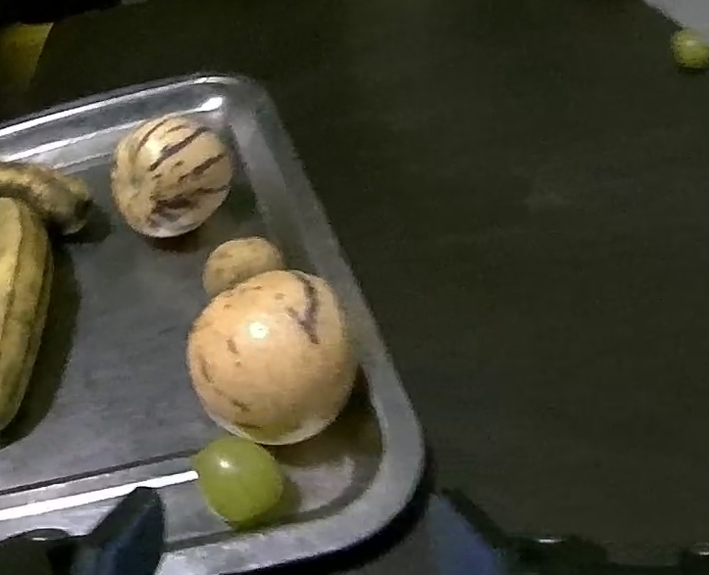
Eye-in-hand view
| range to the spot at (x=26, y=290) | 25 centimetres |
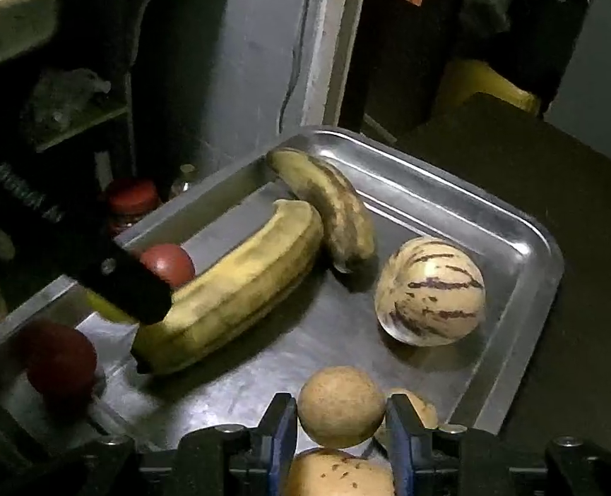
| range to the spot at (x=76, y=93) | 104 centimetres |
